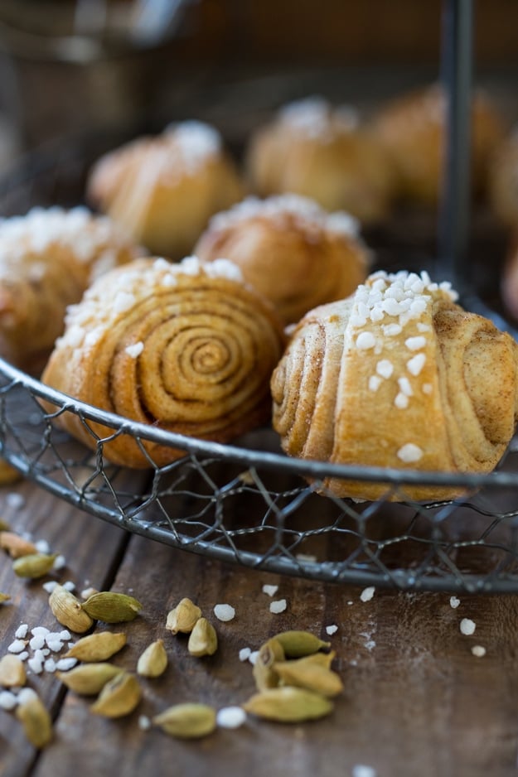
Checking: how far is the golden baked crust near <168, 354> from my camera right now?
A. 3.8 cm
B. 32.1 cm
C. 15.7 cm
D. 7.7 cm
B.
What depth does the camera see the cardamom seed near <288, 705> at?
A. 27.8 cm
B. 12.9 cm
A.
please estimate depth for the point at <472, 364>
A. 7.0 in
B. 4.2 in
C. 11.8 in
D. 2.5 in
C.
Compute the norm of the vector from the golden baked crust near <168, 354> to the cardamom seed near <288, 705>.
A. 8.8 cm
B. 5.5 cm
A.
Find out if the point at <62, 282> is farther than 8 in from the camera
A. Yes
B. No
A.
